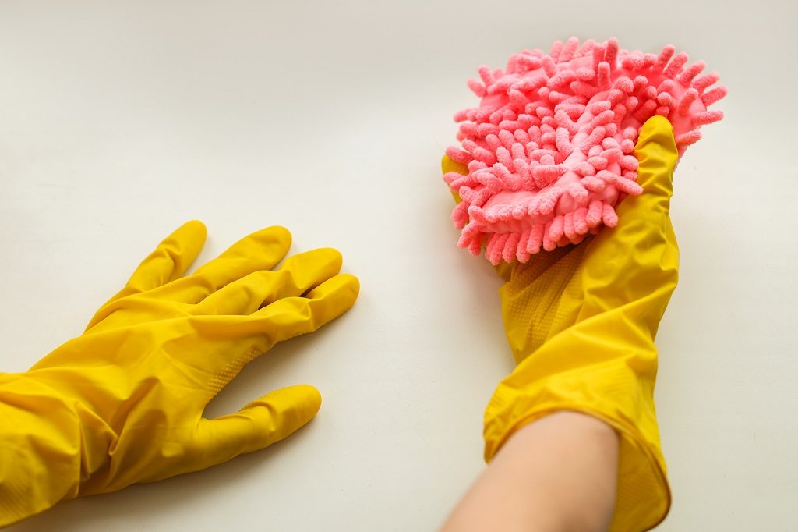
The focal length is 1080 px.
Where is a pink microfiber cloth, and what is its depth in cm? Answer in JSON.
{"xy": [566, 140], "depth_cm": 58.6}
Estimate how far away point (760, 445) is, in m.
0.581
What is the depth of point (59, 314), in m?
0.643
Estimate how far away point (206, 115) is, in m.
0.738
